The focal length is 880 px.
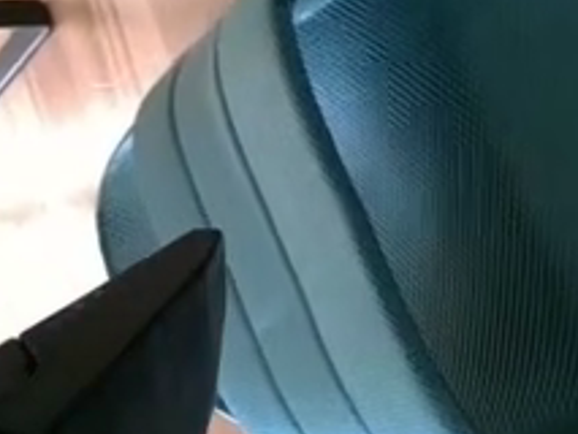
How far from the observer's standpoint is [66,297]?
321mm

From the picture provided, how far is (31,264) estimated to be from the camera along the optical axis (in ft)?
1.096

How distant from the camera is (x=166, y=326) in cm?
8.4

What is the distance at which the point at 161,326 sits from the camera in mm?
83

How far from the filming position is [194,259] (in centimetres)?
9.7

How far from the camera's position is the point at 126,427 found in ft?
0.248

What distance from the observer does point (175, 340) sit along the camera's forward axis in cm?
8.7
